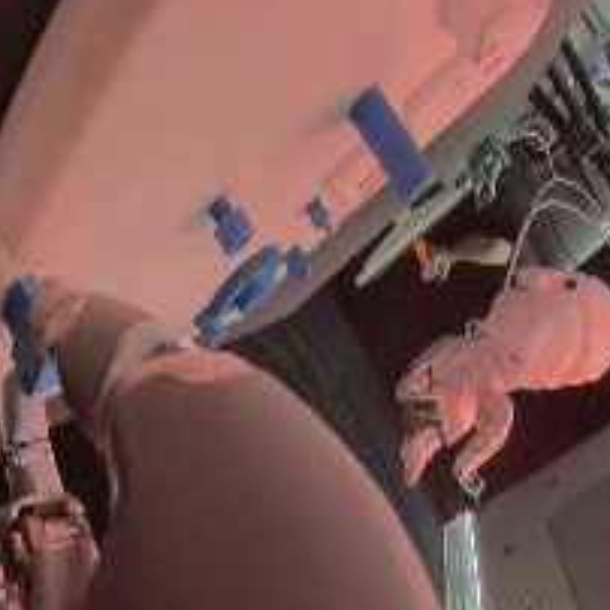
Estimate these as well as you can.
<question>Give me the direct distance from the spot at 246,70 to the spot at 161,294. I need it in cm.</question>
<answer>Roughly 12.2 centimeters.</answer>
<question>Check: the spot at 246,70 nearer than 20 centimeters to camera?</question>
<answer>Yes.</answer>
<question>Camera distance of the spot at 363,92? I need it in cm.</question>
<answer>The camera is 16.5 centimeters from the spot at 363,92.</answer>
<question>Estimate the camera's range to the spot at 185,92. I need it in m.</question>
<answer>I'd estimate 0.088 meters.</answer>
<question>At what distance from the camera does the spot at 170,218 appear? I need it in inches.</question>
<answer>I'd estimate 5.2 inches.</answer>
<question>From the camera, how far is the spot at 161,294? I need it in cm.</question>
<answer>Close to 19.7 centimeters.</answer>
